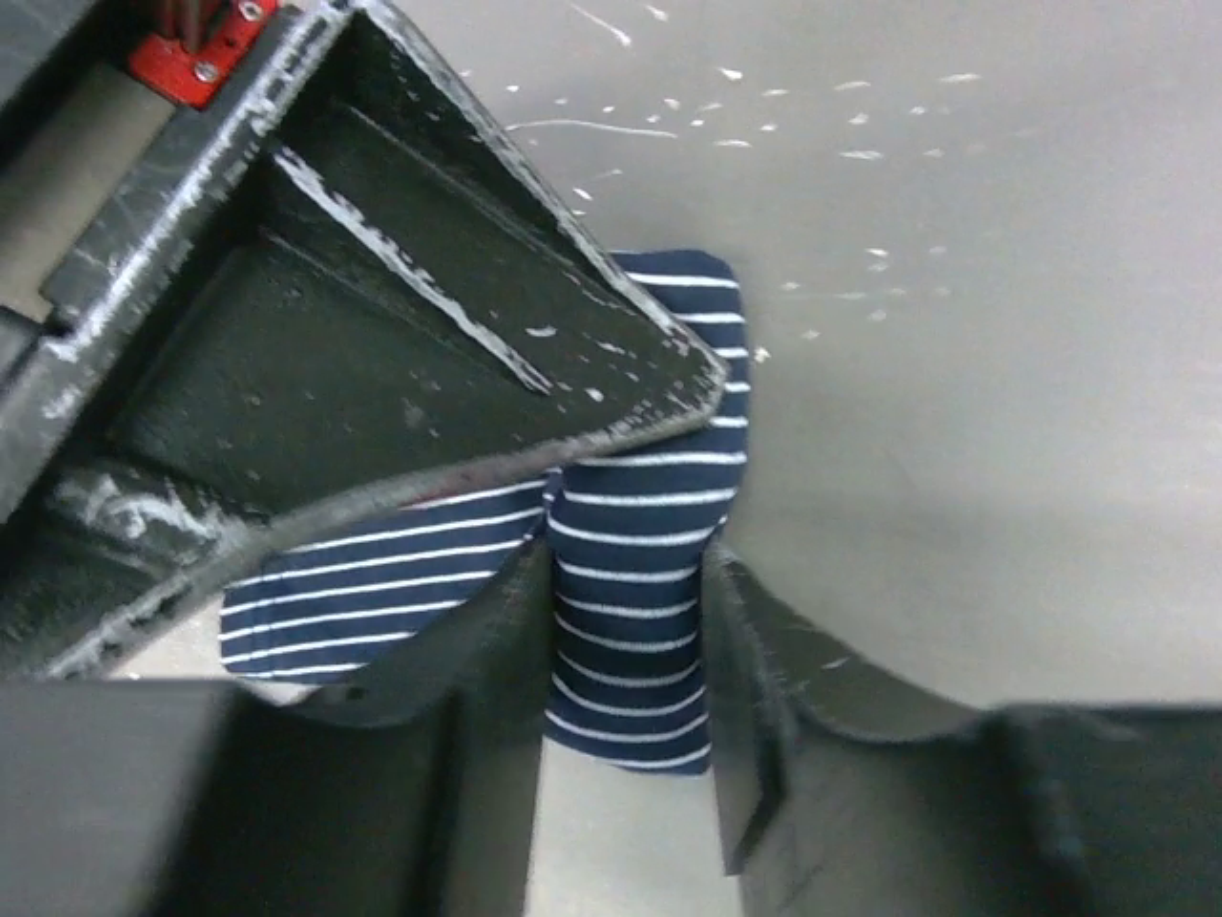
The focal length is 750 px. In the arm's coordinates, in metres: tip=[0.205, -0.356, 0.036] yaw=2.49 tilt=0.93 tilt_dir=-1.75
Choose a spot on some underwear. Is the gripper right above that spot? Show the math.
Underwear: pixel (652, 476)
Going straight down, the gripper lands at: (625, 555)
Gap right in the picture ≈ 0.011 m
Gap up in the picture ≈ 0.017 m
Picture right, in the arm's axes = (cos(yaw), sin(yaw)) = (cos(2.49), sin(2.49)) = (-0.795, 0.606)
Picture up, in the arm's axes = (-sin(yaw), cos(yaw)) = (-0.606, -0.795)
Move = gap right * picture right + gap up * picture up = 0.011 * (-0.795, 0.606) + 0.017 * (-0.606, -0.795) = (-0.019, -0.007) m
Target = tip + move = (0.205, -0.356) + (-0.019, -0.007) = (0.186, -0.363) m
Distance to move = sqrt((-0.019)^2 + (-0.007)^2) = 0.02025 m
Lined up (within 0.02 m)? 0.02025 >= 0.02, so no
